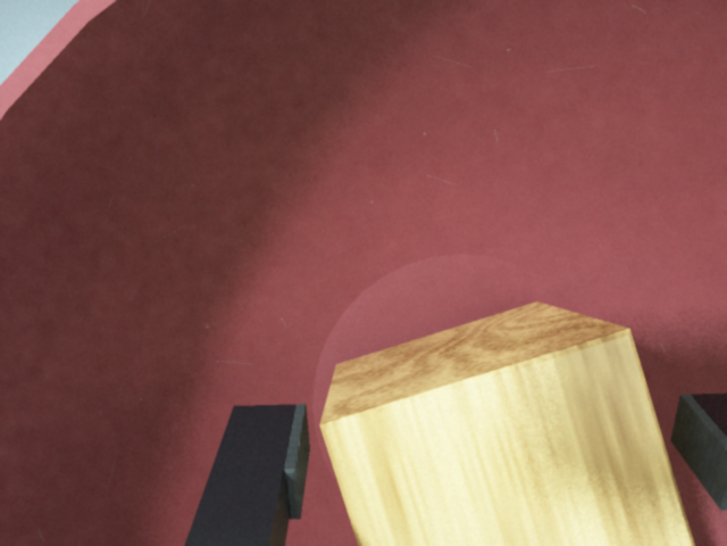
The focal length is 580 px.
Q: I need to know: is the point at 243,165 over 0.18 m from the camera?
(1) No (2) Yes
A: (1) No
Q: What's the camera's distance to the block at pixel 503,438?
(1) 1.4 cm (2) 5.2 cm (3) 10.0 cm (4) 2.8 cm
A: (3) 10.0 cm
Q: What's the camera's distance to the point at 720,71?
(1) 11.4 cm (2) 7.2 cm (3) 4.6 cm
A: (1) 11.4 cm
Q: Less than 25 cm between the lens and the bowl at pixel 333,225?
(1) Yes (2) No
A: (1) Yes
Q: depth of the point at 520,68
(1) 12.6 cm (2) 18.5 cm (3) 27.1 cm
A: (1) 12.6 cm
